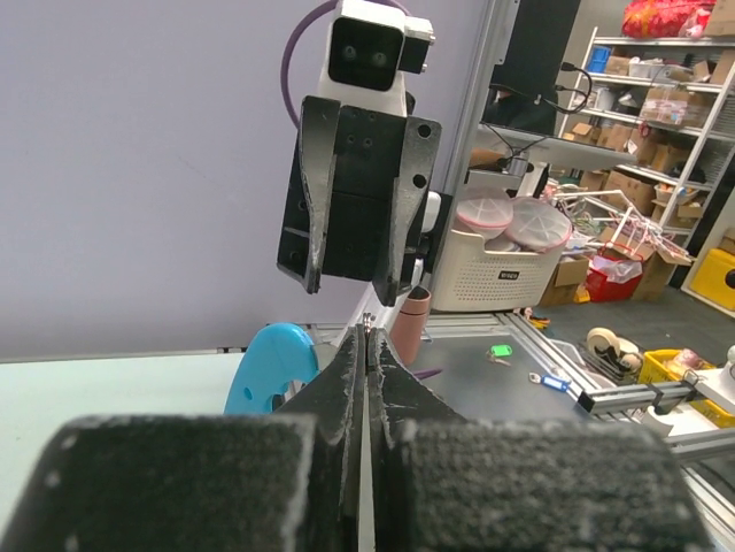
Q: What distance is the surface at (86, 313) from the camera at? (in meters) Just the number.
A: 0.731
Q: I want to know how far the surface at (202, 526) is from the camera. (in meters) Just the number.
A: 0.030
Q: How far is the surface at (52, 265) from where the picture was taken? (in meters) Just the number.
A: 0.683
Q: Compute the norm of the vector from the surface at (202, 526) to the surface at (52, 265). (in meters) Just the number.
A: 0.811
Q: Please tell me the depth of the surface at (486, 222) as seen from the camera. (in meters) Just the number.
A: 0.971
